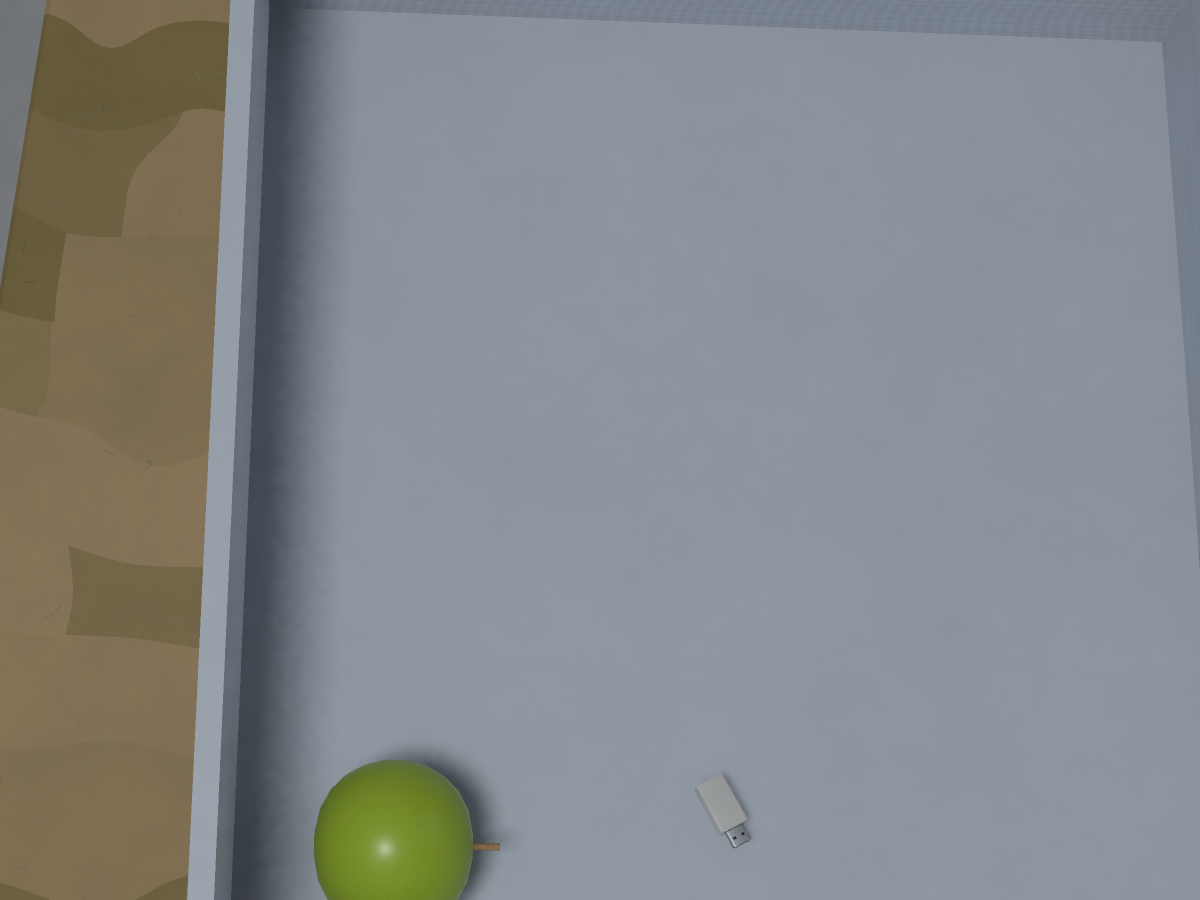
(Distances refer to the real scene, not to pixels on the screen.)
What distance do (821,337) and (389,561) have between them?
0.660 feet

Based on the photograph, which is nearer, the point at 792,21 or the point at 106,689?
the point at 106,689

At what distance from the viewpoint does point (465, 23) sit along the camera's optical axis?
47.09 inches

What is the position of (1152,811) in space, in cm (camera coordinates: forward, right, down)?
(110.8, 21.6, 14.1)

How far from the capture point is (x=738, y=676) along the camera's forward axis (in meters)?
1.113

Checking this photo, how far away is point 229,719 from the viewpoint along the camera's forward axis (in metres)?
1.021

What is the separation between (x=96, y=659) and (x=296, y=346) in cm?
15.0

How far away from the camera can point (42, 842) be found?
42.21 inches

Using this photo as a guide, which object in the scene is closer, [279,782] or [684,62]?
[279,782]

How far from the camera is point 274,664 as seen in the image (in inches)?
43.27

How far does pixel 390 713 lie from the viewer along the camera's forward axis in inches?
43.16

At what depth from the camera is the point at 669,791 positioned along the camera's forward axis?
1095mm

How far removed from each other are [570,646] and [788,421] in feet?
0.428

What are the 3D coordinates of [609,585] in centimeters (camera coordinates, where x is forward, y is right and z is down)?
(112.0, 0.4, 5.4)

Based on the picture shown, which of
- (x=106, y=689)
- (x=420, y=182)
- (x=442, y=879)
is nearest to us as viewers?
(x=442, y=879)

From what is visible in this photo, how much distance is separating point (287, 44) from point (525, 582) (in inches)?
9.97

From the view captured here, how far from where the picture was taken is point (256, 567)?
111.1cm

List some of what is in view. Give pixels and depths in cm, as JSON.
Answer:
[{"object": "plug", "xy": [724, 810], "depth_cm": 108.7}]
